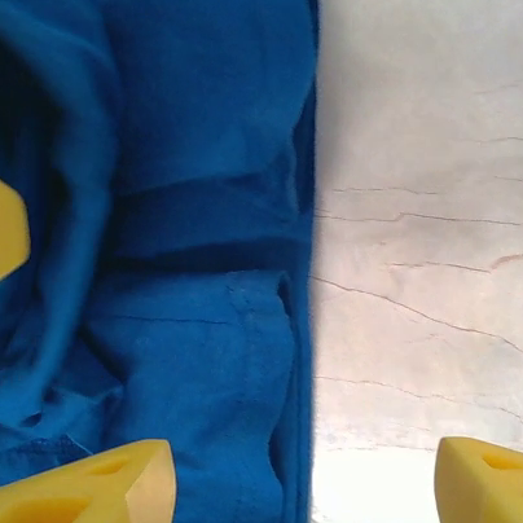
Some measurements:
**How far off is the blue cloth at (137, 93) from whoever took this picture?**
approximately 7.0 inches

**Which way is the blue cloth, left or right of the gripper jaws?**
left

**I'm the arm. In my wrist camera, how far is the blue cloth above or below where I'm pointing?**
2.0 inches up

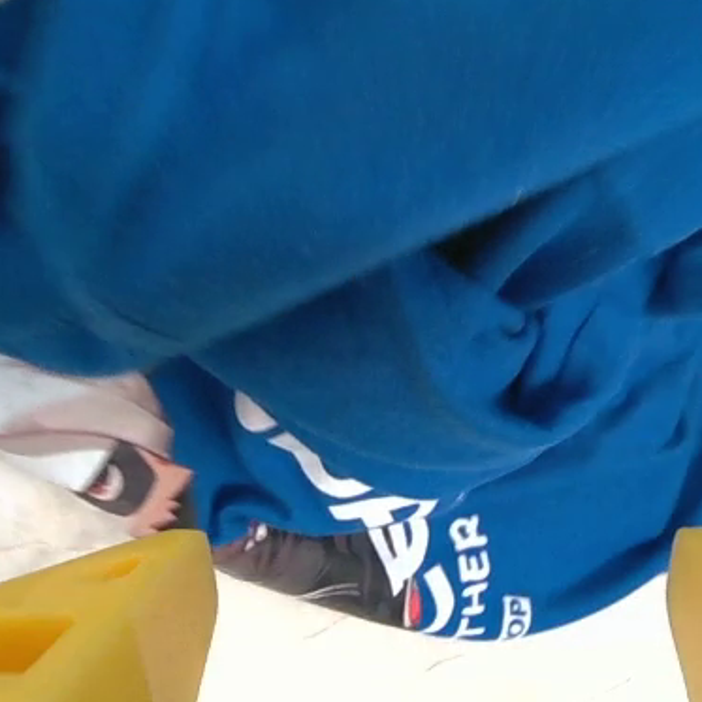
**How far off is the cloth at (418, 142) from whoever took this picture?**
approximately 4.1 inches

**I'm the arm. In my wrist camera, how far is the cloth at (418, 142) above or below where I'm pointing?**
1.8 inches up

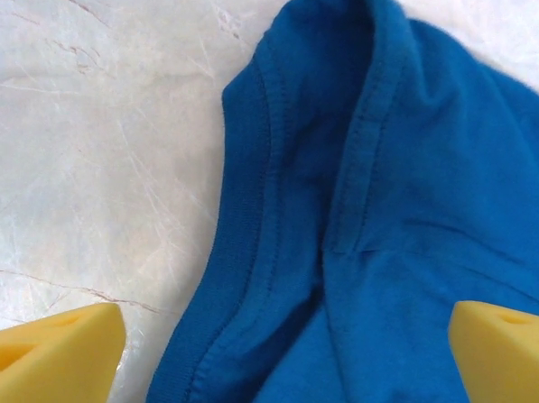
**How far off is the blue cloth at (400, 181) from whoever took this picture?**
approximately 5.2 inches

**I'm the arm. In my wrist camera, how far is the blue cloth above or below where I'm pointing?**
0.6 inches up

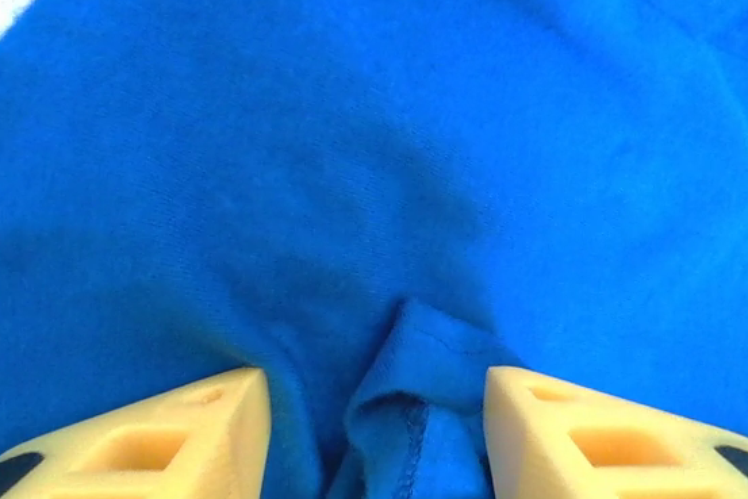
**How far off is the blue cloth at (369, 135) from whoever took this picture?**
approximately 3.7 inches

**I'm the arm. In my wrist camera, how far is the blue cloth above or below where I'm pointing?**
1.6 inches up

